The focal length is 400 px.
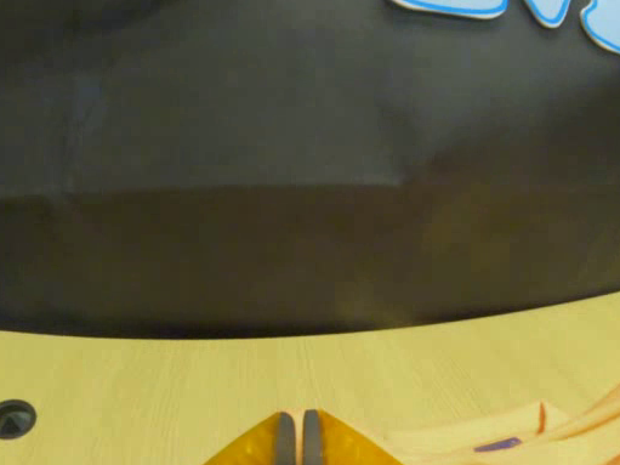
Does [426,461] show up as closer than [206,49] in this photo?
Yes

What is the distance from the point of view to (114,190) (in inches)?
12.60

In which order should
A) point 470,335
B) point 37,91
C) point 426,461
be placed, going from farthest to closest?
point 470,335 > point 37,91 > point 426,461

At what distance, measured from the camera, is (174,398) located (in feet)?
0.967

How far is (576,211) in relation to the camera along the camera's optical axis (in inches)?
15.10

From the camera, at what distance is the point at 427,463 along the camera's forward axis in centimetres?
22.8

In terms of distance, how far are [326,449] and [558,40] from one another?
46.5cm

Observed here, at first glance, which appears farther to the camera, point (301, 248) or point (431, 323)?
point (431, 323)

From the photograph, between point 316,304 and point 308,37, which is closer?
point 308,37

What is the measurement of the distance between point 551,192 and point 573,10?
0.254 metres

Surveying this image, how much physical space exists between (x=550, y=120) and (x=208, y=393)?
0.461 meters

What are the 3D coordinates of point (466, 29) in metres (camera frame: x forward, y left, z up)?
(0.305, -0.152, 0.222)

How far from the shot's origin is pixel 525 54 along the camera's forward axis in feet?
1.041

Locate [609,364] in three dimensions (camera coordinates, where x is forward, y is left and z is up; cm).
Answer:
(31.4, -33.9, -16.3)

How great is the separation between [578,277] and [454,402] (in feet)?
0.938

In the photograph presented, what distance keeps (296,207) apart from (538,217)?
0.269 metres

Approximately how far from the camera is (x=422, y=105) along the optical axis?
327mm

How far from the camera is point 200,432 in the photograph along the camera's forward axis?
260 mm

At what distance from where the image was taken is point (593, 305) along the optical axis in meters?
0.438

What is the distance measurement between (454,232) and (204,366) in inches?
11.33

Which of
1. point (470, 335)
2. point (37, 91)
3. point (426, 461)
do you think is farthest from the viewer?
point (470, 335)

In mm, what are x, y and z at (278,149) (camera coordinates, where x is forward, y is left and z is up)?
(327, 27, 81)

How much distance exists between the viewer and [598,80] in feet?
1.049
